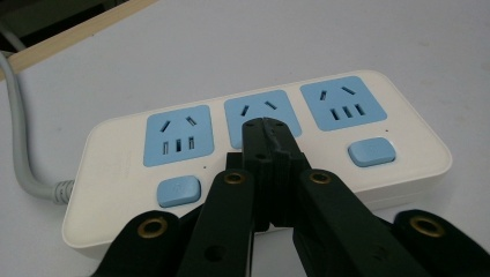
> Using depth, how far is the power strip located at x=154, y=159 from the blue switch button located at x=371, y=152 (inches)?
Around 3.9 in, point to point.
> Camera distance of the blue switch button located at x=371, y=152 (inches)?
About 4.2 in from the camera.
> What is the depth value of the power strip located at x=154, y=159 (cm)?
Its depth is about 11.9 cm.
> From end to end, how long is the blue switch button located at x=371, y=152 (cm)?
around 1.9 cm
